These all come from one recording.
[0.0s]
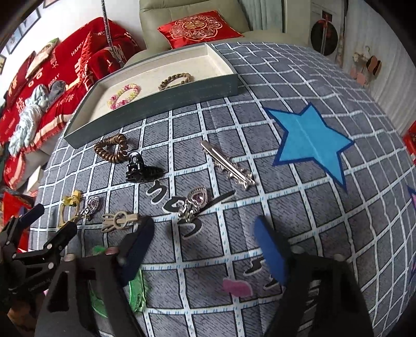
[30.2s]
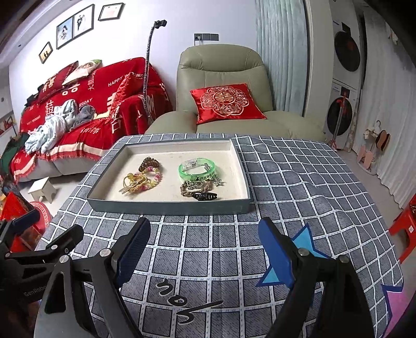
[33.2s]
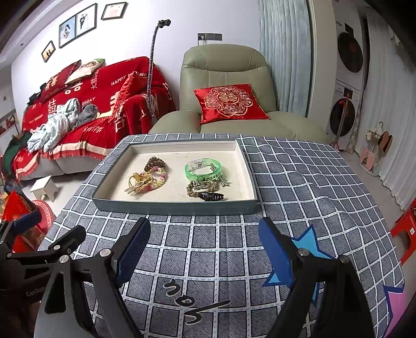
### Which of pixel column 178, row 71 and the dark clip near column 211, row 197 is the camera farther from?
Pixel column 178, row 71.

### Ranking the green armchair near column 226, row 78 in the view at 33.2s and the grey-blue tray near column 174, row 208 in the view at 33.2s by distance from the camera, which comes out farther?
The green armchair.

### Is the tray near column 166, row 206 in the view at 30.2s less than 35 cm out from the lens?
Yep.

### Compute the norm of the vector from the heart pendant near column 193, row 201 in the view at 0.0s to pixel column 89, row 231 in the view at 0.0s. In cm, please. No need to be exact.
13 cm.

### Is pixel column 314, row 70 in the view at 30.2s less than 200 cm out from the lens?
Yep.

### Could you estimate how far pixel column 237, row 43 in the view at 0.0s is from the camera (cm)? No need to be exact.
33 cm.

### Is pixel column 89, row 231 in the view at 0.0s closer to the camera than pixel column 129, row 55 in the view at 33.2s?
Yep.

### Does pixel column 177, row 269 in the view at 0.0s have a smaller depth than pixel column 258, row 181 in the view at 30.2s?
Yep.

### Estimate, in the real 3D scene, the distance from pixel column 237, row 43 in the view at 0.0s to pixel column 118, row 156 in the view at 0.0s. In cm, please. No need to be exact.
44 cm.

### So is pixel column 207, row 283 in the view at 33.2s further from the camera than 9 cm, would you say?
Yep.

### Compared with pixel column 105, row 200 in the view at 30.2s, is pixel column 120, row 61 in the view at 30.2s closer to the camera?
Nope.

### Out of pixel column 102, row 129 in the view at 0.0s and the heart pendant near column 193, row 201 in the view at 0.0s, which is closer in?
The heart pendant near column 193, row 201 in the view at 0.0s.

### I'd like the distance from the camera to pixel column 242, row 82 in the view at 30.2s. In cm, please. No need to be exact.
107 cm.

